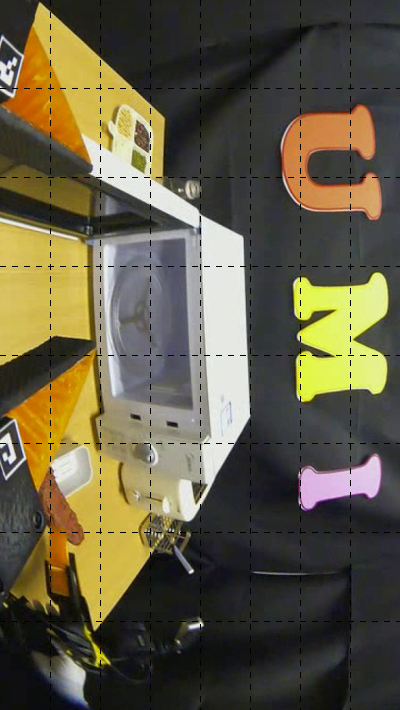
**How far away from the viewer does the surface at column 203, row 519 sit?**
It's about 108.1 centimetres away.

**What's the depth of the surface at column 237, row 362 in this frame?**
It's 62.5 centimetres away.

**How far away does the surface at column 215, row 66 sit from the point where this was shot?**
Estimated at 65.3 centimetres.

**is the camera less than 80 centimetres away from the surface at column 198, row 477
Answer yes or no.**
yes

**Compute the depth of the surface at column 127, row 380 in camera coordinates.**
Depth: 59.9 centimetres.

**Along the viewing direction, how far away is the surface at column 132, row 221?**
Depth: 44.8 centimetres.

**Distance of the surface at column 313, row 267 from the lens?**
That's 78.9 centimetres.

